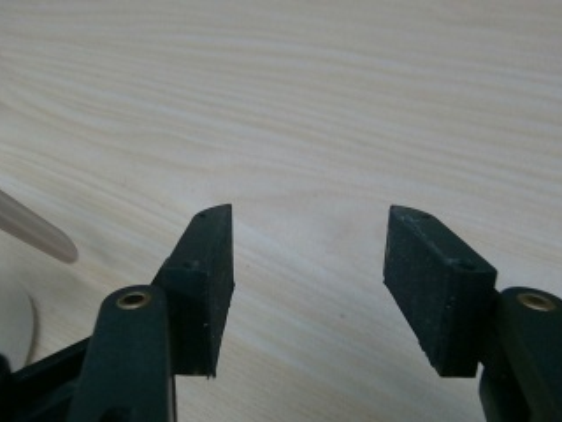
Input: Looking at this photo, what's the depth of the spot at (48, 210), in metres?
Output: 0.197 m
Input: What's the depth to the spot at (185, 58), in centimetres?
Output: 25.2 cm
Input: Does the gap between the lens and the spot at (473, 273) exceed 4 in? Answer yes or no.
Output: no
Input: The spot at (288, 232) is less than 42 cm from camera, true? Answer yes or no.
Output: yes
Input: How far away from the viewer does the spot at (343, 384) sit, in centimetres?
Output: 13.5 cm
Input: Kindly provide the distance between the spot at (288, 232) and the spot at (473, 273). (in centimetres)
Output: 10.5 cm
